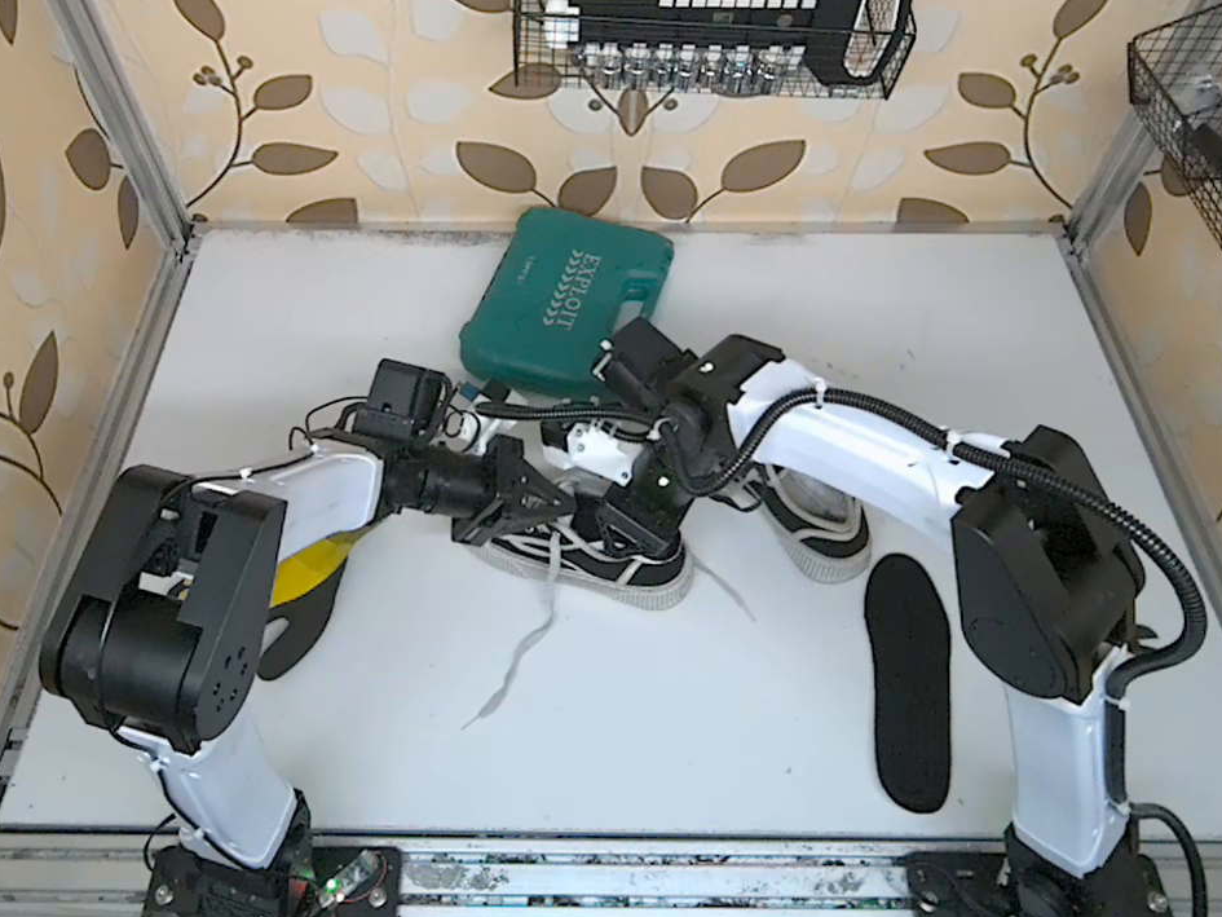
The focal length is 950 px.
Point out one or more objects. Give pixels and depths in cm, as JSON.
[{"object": "black socket bit holder", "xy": [852, 20], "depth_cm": 85.3}, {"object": "yellow black work glove", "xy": [304, 590], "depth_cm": 89.8}]
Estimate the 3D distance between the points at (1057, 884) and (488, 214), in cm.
88.9
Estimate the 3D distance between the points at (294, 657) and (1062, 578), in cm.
65.7
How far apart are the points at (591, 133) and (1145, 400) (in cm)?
72.3
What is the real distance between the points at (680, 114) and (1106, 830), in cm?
80.2
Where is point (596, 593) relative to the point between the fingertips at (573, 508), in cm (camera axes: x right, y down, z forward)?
2.2, 8.0, 0.7
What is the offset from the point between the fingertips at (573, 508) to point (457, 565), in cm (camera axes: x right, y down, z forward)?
-11.3, 6.3, 3.9
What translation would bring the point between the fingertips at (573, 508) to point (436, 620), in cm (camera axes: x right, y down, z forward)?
-13.1, 11.1, 2.4
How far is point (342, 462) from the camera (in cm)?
67.2
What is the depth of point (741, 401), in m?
0.646
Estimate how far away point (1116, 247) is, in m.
1.220
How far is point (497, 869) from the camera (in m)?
0.772
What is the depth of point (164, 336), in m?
1.132
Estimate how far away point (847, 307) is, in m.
1.161
